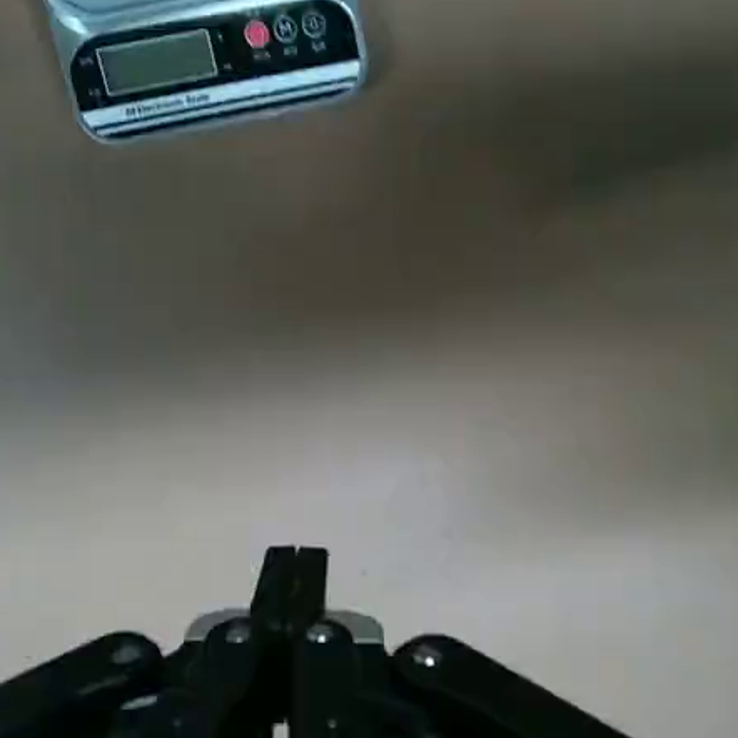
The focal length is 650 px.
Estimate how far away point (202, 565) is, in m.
0.376
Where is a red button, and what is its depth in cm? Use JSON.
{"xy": [257, 35], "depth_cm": 32.0}
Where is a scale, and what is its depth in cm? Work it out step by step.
Location: (166, 44)
Edge pixels: (59, 54), (357, 3)
Span in pixels = sqrt((357 - 59)^2 + (54 - 3)^2) = 302 px
Actual span ≈ 14.8 cm
Depth = focal length * actual span / span in pixels = 650 * 14.8 / 302 = 31.9 cm
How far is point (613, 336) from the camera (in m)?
0.394
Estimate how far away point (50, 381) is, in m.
0.347
